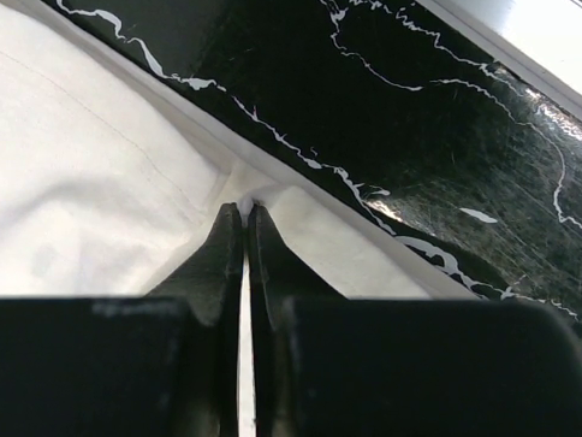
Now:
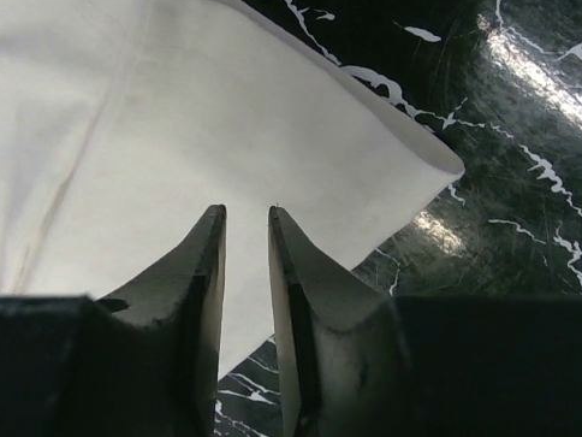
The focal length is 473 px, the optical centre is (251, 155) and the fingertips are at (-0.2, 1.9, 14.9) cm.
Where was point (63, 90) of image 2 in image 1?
[125, 235]
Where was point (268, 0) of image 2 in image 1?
[324, 174]
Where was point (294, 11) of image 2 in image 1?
[349, 185]
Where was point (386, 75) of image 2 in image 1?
[441, 247]
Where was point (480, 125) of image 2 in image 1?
[540, 301]
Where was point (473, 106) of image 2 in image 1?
[532, 283]
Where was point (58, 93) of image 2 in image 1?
[120, 237]
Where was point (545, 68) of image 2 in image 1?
out of view
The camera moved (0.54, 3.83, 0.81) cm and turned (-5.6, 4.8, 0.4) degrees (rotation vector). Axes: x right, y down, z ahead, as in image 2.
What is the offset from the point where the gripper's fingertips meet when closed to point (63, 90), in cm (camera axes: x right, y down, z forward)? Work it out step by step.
Match in image 1: (125, 235)
Lens distortion: small
Without the rotation = (125, 235) rotated by (5.6, -4.8, -0.4) degrees = (84, 191)
Parallax in y = 191 - 90 = 101 px
Pixels from centre = 191 - 155 = 36 px
Depth = (focal length * move down - pixels from centre * move ahead) / parallax = (473 * 3.83 - 36 * 0.81) / 101 = (1811.59 - 29.16) / 101 = 1782.43 / 101 = 17.6 cm
Right of the camera = (x - centre x) * depth / focal length = (63 - 251) * 17.6 / 473 = -7.0 cm
Down from the camera = (y - centre y) * depth / focal length = (90 - 155) * 17.6 / 473 = -2.4 cm
From the fingertips = (right, down, depth) - fingertips = (-7.0, -2.4, 17.6) - (-0.2, 1.9, 14.9) = (-6.8, -4.3, 2.7) cm
Between the fingers? no
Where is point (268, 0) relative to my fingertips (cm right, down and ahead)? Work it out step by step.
Match in image 1: (324, 174)
Lens distortion: small
Without the rotation = (324, 174) rotated by (5.6, -4.8, -0.4) degrees = (284, 127)
Parallax in y = 127 - 0 = 127 px
Pixels from centre = 127 - 155 = -28 px
Depth = (focal length * move down - pixels from centre * move ahead) / parallax = (473 * 3.83 - (-28) * 0.81) / 127 = (1811.59 - (-22.68)) / 127 = 1834.27 / 127 = 14.4 cm
Right of the camera = (x - centre x) * depth / focal length = (268 - 251) * 14.4 / 473 = 0.5 cm
Down from the camera = (y - centre y) * depth / focal length = (0 - 155) * 14.4 / 473 = -4.7 cm
From the fingertips = (right, down, depth) - fingertips = (0.5, -4.7, 14.4) - (-0.2, 1.9, 14.9) = (0.7, -6.6, -0.5) cm
Between the fingers? no
